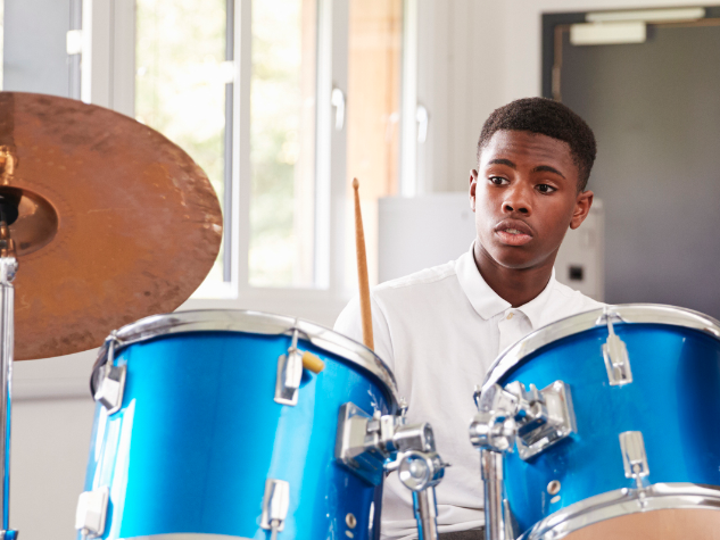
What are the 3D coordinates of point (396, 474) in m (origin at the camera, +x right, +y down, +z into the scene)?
(0.04, 0.24, 1.52)

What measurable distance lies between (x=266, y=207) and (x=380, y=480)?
279 centimetres

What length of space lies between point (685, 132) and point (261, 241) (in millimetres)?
1658

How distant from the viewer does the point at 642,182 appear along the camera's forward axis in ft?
15.9

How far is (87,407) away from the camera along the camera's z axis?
3.55m

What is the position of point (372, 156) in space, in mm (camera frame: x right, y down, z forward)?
(46, -401, 4667)

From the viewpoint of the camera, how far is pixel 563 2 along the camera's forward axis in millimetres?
4998

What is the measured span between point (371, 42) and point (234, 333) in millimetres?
3337

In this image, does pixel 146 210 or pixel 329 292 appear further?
pixel 329 292

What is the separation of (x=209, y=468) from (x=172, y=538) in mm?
84

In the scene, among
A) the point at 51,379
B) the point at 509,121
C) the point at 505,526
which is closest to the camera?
the point at 505,526

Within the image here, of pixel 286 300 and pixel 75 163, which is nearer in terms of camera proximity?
pixel 75 163

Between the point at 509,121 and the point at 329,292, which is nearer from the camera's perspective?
the point at 509,121

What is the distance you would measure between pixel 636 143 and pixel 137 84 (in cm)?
196

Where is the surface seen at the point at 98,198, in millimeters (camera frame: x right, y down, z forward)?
(-328, -89, 1687)

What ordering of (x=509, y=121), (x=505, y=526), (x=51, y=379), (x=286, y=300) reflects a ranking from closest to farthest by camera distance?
(x=505, y=526) < (x=509, y=121) < (x=51, y=379) < (x=286, y=300)

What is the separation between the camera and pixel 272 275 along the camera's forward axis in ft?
14.1

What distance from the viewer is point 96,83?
11.9 feet

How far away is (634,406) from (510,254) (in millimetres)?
731

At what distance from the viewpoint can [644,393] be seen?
4.90 feet

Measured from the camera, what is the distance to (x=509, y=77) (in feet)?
16.5

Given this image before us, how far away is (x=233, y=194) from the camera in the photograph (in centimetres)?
413

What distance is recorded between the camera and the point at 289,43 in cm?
436
